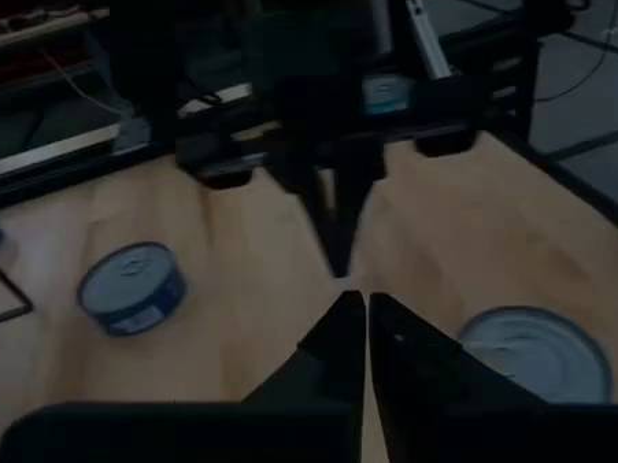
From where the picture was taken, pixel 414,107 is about 24.2 centimetres away.
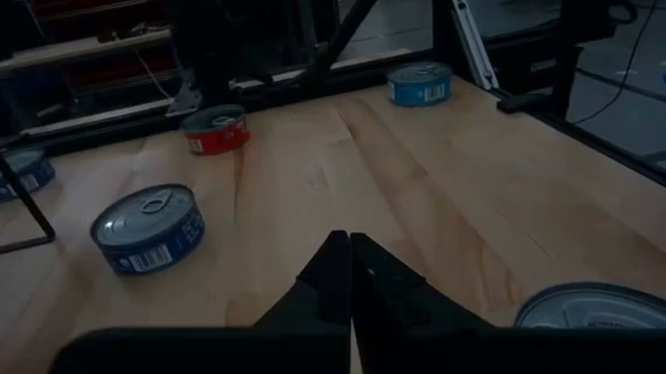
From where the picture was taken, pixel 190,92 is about 62.0 centimetres away.
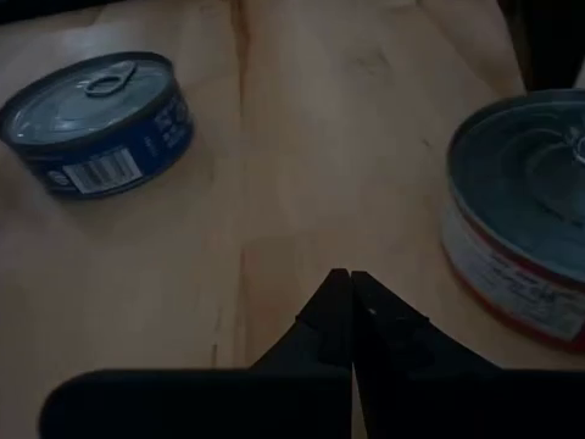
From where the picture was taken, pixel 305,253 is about 14.7 centimetres away.
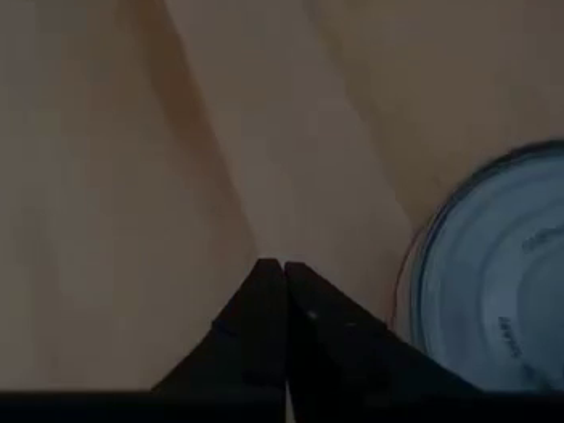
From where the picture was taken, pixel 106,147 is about 17.6 centimetres away.
